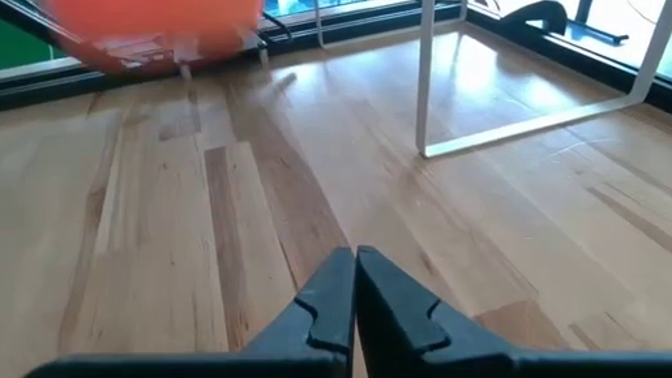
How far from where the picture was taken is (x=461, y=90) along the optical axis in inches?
18.30

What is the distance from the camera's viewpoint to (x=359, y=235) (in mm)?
300

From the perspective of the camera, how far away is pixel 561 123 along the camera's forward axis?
1.293 feet

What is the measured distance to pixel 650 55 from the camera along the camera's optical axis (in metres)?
0.387

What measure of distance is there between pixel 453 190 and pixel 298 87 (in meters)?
0.253

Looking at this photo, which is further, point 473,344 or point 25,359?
point 25,359

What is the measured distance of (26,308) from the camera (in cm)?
26.7

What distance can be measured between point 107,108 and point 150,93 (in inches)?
2.21

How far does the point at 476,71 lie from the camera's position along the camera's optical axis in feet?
1.646

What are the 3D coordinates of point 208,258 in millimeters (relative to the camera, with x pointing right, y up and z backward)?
(-88, -48, -292)

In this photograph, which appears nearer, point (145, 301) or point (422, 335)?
point (422, 335)

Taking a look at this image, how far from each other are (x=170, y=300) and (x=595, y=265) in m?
0.260

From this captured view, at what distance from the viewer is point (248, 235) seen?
0.309 m

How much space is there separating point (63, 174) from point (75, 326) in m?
0.200

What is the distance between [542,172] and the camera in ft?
1.115

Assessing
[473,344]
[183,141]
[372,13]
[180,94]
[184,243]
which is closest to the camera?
[473,344]

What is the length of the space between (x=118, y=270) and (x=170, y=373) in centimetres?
29.2

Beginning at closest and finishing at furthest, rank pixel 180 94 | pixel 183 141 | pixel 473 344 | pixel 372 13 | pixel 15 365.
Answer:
1. pixel 473 344
2. pixel 15 365
3. pixel 183 141
4. pixel 180 94
5. pixel 372 13

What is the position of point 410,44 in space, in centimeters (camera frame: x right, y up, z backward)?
(10.0, 19.4, -58.8)

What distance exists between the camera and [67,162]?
41.3cm

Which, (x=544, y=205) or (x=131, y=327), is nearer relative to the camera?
(x=131, y=327)

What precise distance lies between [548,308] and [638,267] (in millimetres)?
65

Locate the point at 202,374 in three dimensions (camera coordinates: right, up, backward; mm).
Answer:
(-11, -16, -36)
